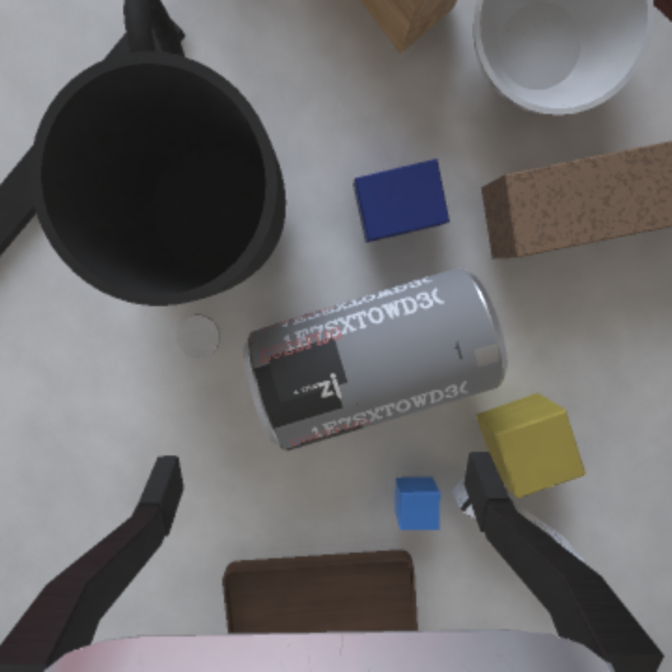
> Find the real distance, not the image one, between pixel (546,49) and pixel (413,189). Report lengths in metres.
approximately 0.108 m
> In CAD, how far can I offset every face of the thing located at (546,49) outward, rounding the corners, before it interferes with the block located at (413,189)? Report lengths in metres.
approximately 0.042 m
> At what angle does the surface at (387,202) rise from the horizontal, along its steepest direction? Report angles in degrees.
approximately 0°
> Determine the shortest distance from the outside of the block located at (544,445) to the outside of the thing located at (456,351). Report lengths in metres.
approximately 0.024 m
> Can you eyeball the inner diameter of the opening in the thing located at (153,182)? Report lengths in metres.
approximately 0.084 m
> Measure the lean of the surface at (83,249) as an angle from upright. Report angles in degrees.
approximately 1°
